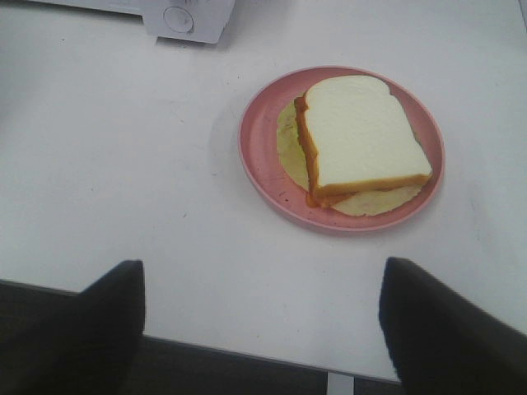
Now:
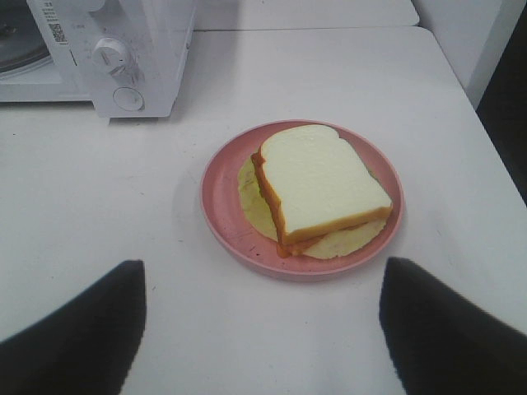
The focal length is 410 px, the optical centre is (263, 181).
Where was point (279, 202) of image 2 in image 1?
[316, 153]
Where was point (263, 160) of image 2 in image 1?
[307, 107]
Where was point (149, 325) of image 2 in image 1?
[176, 249]
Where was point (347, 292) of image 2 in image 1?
[367, 251]
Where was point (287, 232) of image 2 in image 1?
[320, 185]
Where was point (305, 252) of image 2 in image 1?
[333, 206]
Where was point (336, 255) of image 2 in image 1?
[364, 214]
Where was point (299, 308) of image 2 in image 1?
[318, 257]
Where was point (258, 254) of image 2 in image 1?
[286, 200]
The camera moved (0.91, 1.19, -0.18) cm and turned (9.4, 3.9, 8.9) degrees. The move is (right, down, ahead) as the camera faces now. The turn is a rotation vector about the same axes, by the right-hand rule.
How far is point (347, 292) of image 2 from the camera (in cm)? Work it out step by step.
In image 1: (367, 251)
Lens distortion: small
Corrected for the turn = (367, 251) rotated by (-9.4, -3.9, -8.9) degrees = (356, 305)
Parallax in y = 305 − 292 = 13 px
Pixels from centre = 305 − 181 = 124 px
Depth = (focal length × move down − pixels from centre × move ahead) ÷ parallax = (410 × 1.19 − 124 × (-0.18)) ÷ 13 = (487.9 − (-22.32)) ÷ 13 = 510.22 ÷ 13 = 39.2 cm
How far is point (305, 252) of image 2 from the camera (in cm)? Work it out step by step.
In image 1: (333, 206)
Lens distortion: small
Corrected for the turn = (333, 206) rotated by (-9.4, -3.9, -8.9) degrees = (314, 265)
Parallax in y = 265 − 252 = 13 px
Pixels from centre = 265 − 181 = 84 px
Depth = (focal length × move down − pixels from centre × move ahead) ÷ parallax = (410 × 1.19 − 84 × (-0.18)) ÷ 13 = (487.9 − (-15.12)) ÷ 13 = 503.02 ÷ 13 = 38.7 cm
